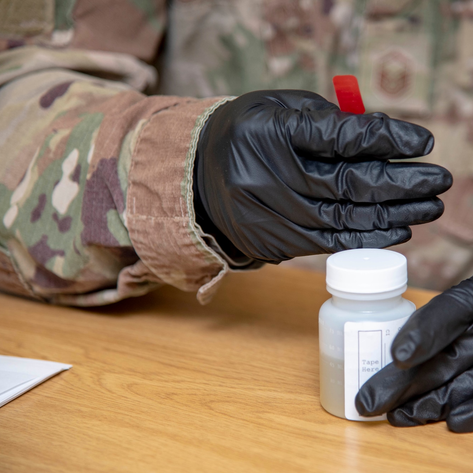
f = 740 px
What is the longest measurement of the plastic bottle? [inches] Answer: Approx. 3.7 inches
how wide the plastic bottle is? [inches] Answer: Approx. 1.8 inches
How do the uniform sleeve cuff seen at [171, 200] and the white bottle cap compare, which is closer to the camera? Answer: The white bottle cap
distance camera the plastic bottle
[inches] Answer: Approx. 16.0 inches
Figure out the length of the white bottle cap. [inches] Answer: Approx. 1.7 inches
